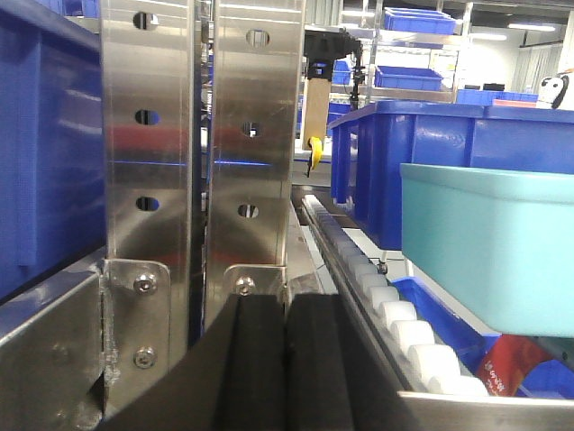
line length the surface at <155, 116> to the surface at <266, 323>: 7 inches
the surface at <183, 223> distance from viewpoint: 10 inches
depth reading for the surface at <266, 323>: 4 inches
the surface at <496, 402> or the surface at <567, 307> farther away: The surface at <567, 307>
